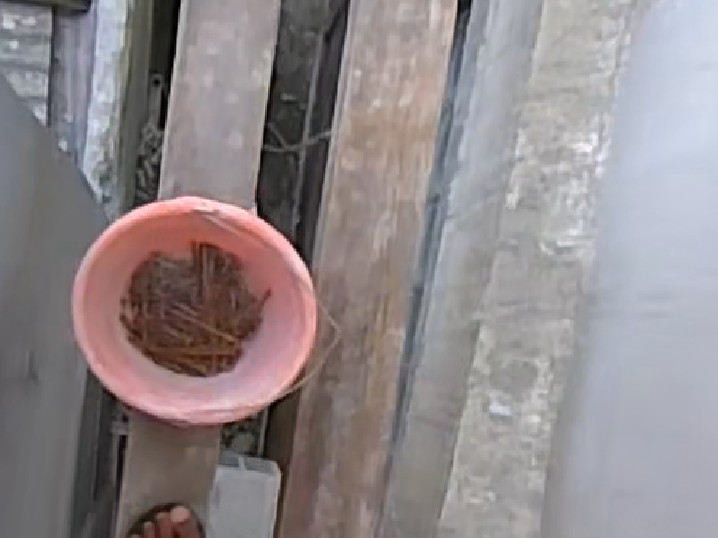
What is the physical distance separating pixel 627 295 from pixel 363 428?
33.6cm

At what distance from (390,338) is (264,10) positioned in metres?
0.39

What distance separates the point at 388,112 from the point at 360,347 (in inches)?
10.43

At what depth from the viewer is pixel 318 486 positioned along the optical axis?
127.8cm

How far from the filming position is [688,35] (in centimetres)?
133.3

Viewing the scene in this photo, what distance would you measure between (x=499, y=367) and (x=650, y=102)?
0.38 meters

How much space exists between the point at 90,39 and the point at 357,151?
4.443ft

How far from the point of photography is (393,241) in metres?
1.30

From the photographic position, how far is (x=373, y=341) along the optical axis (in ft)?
4.25

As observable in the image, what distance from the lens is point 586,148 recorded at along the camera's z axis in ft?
4.98

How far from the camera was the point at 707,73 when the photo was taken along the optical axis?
126.7 centimetres

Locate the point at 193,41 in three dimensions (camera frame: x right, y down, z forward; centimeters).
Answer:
(-18.6, -25.1, 124.9)

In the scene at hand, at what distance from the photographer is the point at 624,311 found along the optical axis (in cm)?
132.6

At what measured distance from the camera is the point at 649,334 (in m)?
1.25

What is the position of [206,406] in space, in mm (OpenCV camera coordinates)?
(-156, 142, 1123)

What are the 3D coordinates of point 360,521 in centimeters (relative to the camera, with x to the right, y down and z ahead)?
(0.2, 29.3, 127.3)

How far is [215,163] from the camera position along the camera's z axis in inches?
49.23

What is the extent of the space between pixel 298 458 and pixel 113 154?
1.29 meters
